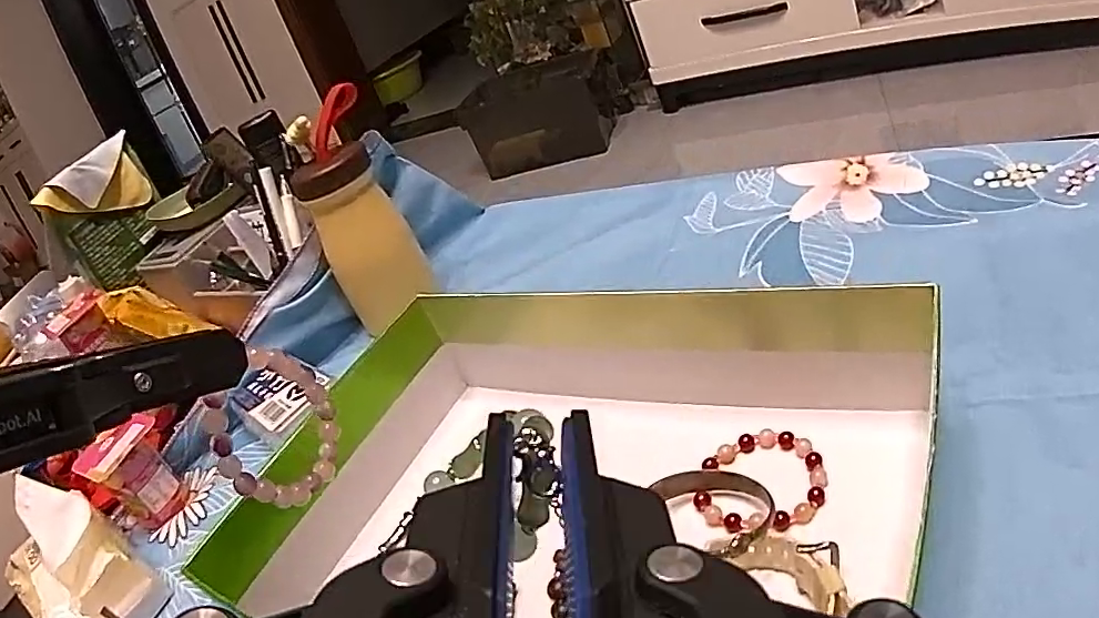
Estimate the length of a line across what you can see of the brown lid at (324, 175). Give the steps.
Real span ≈ 5.9 cm
Endpoints: (294, 191), (367, 154)
Span in pixels = √((367 - 294)² + (191 - 154)²) = 82 px
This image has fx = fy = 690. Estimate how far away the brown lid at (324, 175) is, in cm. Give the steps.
Distance from the camera = focal length · real span / span in pixels = 690 · 5.9 / 82 = 49.6 cm
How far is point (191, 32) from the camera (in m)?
2.706
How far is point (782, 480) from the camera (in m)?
0.274
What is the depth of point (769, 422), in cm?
30.6
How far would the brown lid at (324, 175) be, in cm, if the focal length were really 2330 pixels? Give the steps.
Distance from the camera = focal length · real span / span in pixels = 2330 · 5.9 / 82 = 167.6 cm
